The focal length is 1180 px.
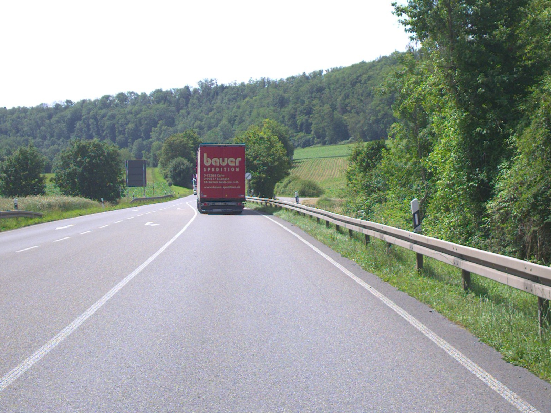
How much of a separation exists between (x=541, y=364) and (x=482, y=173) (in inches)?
831

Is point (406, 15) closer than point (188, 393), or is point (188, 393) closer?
point (188, 393)

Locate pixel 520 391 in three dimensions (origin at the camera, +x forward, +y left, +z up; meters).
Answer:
(9.00, -1.86, -1.40)

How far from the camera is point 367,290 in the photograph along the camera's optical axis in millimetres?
17578

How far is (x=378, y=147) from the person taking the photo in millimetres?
61376

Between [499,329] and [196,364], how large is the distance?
3503mm

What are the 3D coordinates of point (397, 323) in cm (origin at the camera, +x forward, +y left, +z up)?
(1337, -138, -132)

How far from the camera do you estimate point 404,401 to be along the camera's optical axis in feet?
27.8

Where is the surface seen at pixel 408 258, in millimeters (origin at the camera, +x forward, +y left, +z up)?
(23086, -2594, -1017)

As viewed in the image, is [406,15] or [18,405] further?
[406,15]

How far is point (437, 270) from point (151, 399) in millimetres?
11734

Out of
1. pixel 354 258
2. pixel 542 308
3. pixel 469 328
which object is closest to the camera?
pixel 542 308

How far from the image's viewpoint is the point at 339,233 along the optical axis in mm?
35366

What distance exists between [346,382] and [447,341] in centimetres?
278

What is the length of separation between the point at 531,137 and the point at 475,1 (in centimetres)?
501

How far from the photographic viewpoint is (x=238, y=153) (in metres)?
65.1

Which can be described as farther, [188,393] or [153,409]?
[188,393]

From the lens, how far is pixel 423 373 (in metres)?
9.83

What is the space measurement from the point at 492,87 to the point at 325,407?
23.2 metres

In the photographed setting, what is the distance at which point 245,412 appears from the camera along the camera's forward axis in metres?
7.97

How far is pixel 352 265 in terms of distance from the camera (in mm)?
23177

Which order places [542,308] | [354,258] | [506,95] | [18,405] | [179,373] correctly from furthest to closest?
[506,95]
[354,258]
[542,308]
[179,373]
[18,405]

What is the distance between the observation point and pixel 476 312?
14574 millimetres
